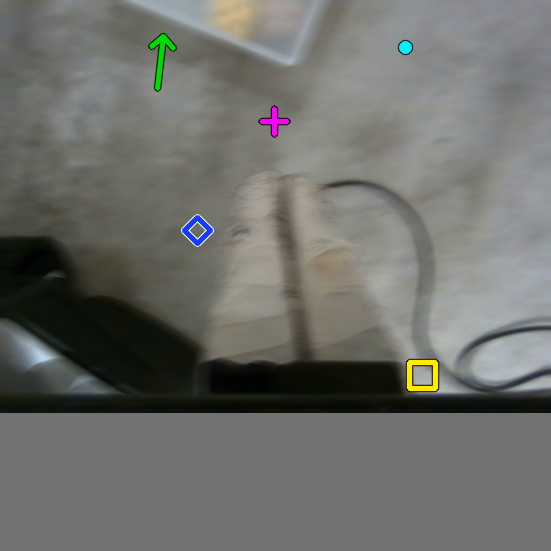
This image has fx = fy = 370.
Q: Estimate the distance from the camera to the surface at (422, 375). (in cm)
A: Approximately 56.5 centimeters
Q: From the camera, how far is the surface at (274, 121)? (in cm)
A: Approximately 48.0 centimeters
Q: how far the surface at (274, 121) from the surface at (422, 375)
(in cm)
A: Approximately 43.5 centimeters
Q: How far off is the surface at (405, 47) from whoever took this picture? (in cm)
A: Approximately 46.7 centimeters
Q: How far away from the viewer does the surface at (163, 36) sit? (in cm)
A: Approximately 45.6 centimeters
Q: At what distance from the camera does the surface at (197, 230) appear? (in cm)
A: Approximately 50.6 centimeters
